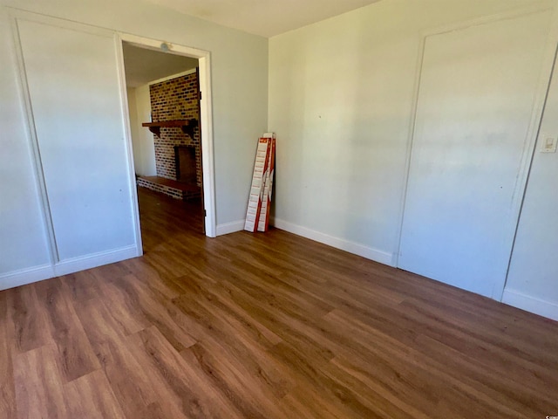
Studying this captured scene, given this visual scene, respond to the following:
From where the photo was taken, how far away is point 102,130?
269cm

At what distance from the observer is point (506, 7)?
203cm

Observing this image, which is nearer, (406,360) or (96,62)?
(406,360)

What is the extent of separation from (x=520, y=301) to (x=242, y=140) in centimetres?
318

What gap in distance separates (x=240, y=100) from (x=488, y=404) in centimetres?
351

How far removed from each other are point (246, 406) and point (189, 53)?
10.5 feet

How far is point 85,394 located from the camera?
1.46 m

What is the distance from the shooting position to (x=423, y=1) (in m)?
2.40

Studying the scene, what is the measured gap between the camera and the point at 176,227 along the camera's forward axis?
4070 millimetres

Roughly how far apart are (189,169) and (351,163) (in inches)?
169

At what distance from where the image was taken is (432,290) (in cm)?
250

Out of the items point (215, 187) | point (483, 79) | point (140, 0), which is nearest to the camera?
point (483, 79)

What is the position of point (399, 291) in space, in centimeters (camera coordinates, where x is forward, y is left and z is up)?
(248, -102, -69)

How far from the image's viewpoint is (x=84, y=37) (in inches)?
97.3

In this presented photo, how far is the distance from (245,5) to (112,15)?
3.84ft

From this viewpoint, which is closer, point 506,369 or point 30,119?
point 506,369

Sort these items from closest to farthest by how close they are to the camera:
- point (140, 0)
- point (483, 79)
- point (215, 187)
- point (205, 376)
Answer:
1. point (205, 376)
2. point (483, 79)
3. point (140, 0)
4. point (215, 187)

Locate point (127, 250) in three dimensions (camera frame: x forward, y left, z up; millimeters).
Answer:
(3043, 1566, -429)

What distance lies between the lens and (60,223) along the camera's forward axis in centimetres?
261

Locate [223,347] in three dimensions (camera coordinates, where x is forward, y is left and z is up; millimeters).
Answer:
(1788, 337, -841)

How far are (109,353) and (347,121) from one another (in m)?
2.82

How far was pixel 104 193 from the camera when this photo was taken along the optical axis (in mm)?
2807

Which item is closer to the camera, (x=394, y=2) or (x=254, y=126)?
(x=394, y=2)
